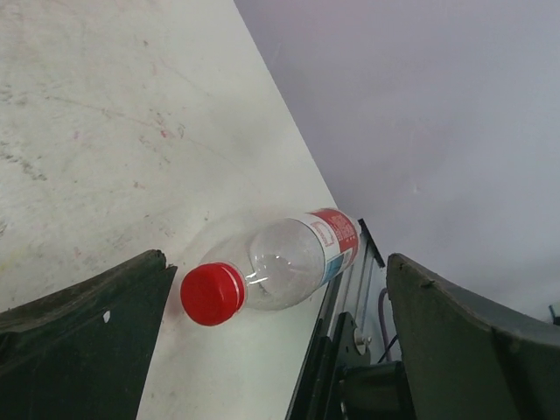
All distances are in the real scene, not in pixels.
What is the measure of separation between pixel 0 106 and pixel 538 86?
534mm

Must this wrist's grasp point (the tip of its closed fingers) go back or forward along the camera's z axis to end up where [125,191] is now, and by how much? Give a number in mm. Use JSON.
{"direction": "forward", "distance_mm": 70}

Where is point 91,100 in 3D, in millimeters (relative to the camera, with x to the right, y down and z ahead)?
(-108, -63, 220)

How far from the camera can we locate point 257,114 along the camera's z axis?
409 millimetres

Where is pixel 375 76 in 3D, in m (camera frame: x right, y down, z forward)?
(0.127, -0.177, 0.500)

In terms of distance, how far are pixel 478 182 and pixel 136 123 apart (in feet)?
1.511

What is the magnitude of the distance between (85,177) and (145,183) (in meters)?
0.040

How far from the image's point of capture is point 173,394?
0.657ft

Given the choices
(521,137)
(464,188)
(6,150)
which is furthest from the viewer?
(464,188)

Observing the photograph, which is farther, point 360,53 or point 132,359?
point 360,53

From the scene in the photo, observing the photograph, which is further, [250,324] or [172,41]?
[172,41]

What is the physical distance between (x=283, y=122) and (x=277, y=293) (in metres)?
0.258

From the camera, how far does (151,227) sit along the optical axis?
227mm

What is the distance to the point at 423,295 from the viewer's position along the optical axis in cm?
10.6

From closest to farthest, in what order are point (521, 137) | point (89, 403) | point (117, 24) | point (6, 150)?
point (89, 403) < point (6, 150) < point (117, 24) < point (521, 137)

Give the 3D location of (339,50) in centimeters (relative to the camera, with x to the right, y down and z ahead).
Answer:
(7.9, -21.0, 49.8)

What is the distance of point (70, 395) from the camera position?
8.3 centimetres

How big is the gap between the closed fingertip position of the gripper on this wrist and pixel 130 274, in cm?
5.6

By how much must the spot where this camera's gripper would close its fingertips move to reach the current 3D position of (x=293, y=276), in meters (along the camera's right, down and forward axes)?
(0.011, 0.028, 0.115)

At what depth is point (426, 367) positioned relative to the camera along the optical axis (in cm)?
10.2

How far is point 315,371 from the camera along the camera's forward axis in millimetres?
328

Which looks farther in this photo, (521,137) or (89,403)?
(521,137)

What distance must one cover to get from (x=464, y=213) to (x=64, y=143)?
0.517m

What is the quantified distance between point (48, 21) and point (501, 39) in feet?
1.532

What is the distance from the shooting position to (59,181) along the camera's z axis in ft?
0.609

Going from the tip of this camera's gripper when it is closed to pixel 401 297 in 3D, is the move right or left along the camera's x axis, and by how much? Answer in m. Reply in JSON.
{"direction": "right", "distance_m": 0.043}

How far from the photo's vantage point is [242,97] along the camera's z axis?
0.392 meters
